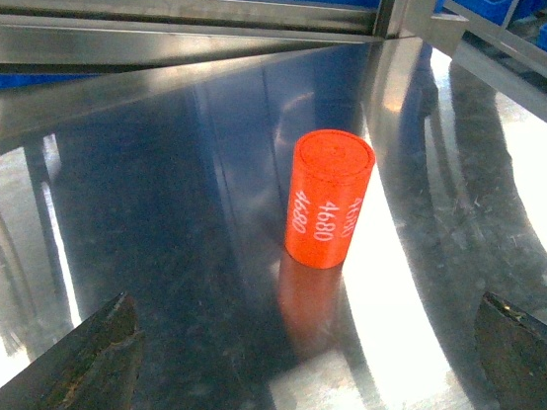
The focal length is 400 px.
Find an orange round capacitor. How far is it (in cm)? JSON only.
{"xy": [334, 161], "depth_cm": 24.1}
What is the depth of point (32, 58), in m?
0.44
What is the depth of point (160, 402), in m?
0.22
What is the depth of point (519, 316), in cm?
8.7
